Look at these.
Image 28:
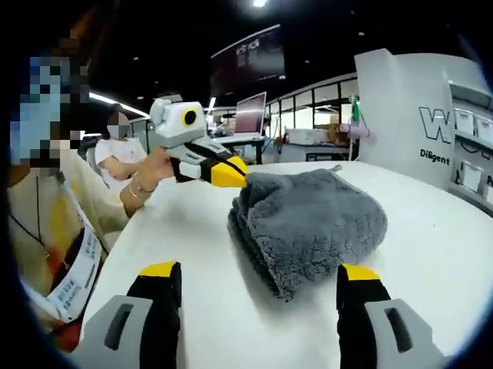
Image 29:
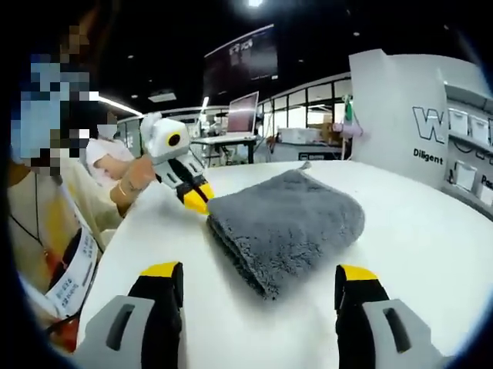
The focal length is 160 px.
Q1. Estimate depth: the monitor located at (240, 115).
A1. Around 0.870 meters.

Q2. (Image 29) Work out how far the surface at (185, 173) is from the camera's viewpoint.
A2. Around 0.264 meters.

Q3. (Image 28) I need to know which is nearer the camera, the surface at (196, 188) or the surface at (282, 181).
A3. The surface at (282, 181).

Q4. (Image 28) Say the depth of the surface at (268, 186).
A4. Around 0.189 meters.

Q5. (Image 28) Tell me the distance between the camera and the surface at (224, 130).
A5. Around 4.030 meters.

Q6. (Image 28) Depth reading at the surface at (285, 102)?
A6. Around 5.181 meters.

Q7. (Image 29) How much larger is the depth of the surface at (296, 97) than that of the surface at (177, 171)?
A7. Around 4.106 meters.

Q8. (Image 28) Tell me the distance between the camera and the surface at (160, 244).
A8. Around 0.201 meters.

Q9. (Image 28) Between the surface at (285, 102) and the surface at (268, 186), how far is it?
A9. Around 6.034 meters.

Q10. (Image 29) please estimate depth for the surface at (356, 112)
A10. Around 2.105 meters.

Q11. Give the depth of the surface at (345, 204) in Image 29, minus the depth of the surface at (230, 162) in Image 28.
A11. -0.032 meters.

